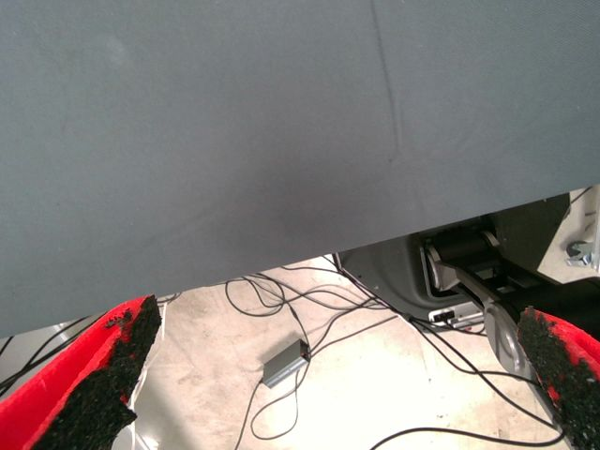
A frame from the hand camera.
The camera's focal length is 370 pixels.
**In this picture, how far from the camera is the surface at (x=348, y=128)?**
27.6 centimeters

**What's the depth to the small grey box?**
162.8 centimeters

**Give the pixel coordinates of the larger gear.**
No larger gear in view, so I can't say.

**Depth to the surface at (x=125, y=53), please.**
24.6 centimeters

